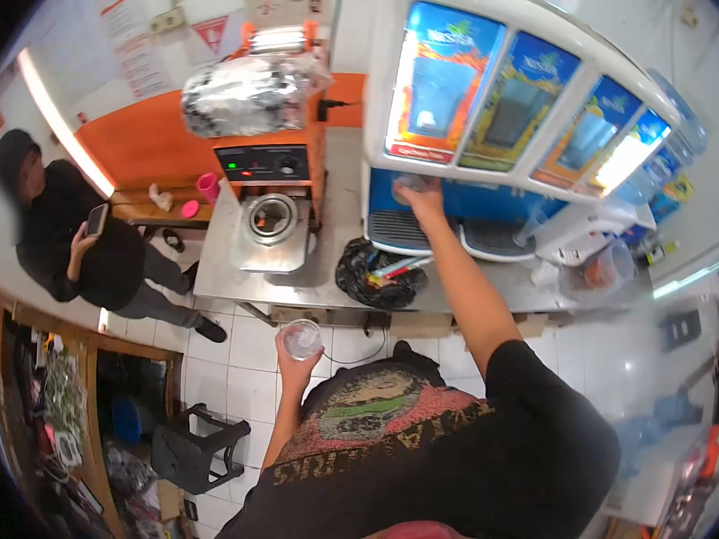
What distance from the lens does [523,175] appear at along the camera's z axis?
42.9 cm

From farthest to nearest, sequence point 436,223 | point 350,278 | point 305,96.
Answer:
point 350,278
point 436,223
point 305,96

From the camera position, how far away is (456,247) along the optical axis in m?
0.473

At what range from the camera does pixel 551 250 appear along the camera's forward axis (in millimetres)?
770

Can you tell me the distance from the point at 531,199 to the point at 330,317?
1.095 metres

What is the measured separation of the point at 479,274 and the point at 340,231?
501mm

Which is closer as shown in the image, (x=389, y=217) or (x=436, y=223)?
(x=436, y=223)

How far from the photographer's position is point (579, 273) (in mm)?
825

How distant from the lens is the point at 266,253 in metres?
0.615

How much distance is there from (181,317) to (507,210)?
1.509 meters

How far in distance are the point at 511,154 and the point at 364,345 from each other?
1304 mm

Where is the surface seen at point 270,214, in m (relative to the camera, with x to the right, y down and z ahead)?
(-0.251, -0.151, 0.741)

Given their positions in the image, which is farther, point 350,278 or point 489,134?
point 350,278

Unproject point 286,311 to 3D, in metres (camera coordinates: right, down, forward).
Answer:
(-0.379, 0.217, 1.395)

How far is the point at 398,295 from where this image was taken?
71.3 cm

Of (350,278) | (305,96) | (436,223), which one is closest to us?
(305,96)

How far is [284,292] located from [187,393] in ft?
4.024

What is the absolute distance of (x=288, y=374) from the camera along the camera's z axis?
1.769ft

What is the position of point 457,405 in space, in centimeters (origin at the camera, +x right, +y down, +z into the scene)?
(9.7, 13.8, 24.3)

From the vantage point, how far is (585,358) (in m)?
1.359

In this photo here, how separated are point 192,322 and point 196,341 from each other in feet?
0.726

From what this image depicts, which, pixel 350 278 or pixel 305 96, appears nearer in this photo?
pixel 305 96

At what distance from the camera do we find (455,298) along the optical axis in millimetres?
450
